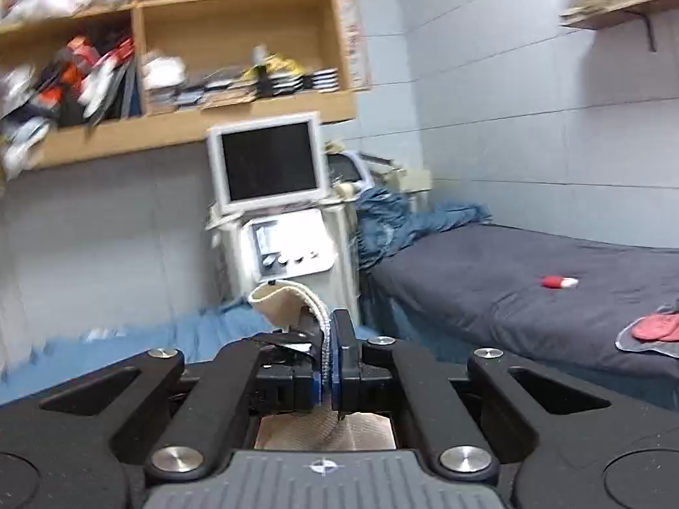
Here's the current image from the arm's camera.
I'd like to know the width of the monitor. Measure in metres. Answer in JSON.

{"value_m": 0.36}

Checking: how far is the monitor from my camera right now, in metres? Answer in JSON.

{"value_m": 1.53}

